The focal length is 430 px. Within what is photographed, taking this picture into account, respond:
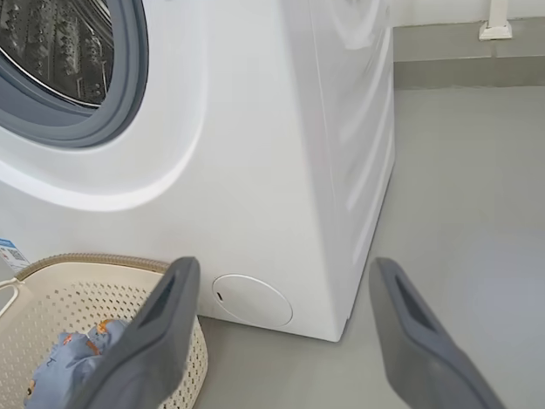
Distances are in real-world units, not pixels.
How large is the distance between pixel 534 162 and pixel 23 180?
80.7cm

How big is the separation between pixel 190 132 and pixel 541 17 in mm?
1098

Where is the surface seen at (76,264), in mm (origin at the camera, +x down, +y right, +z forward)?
(82, -266, 587)

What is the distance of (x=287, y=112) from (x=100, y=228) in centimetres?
32.0

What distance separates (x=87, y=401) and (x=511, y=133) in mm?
933

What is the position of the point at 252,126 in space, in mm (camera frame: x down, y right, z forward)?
(-64, -16, 356)

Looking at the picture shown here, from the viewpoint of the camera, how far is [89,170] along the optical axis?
0.50 meters

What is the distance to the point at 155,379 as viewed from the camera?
7.6 cm

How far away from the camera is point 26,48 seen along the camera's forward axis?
54.9 cm

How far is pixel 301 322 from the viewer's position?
52.0 cm

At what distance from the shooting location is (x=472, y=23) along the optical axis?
108.3 centimetres

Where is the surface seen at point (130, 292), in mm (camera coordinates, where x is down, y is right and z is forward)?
(119, -192, 586)

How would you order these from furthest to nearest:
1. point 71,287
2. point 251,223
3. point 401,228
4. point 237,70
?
point 401,228
point 71,287
point 251,223
point 237,70

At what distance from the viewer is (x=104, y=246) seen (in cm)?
56.6

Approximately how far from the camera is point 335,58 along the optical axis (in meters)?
0.39

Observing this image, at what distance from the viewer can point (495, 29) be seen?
3.273 ft

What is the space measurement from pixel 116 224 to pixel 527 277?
1.752 feet

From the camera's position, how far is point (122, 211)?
0.50 m

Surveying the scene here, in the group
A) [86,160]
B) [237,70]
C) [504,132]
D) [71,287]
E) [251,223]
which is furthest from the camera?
[504,132]

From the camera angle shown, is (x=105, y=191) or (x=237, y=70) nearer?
(x=237, y=70)

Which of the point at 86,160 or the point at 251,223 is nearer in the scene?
the point at 251,223

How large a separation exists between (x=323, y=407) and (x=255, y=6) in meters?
0.42

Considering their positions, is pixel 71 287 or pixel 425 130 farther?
pixel 425 130
